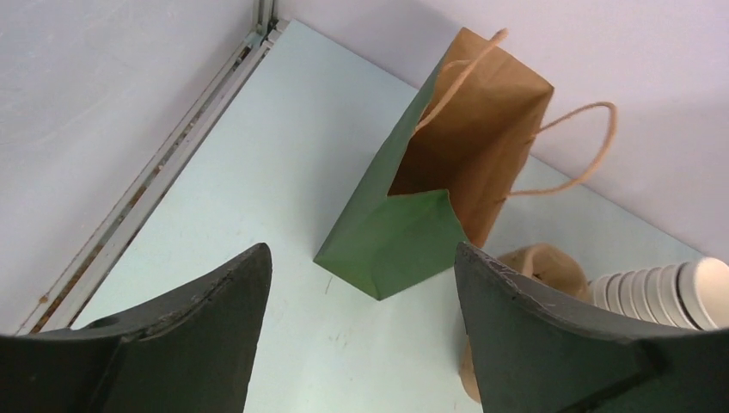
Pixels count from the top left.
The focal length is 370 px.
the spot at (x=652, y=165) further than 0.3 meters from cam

yes

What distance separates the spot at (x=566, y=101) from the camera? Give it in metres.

approximately 0.581 meters

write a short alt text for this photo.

a green paper bag with a brown inside stands on a pale surface near some stacked cups, seen between two dark gripper fingers.

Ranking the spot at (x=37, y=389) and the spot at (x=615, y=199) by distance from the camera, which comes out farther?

the spot at (x=615, y=199)

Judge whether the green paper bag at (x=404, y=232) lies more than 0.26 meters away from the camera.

yes

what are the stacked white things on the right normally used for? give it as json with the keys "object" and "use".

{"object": "stacked cups", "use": "holding drinks"}

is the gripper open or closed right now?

it's open, with a wide gap between its two fingers.

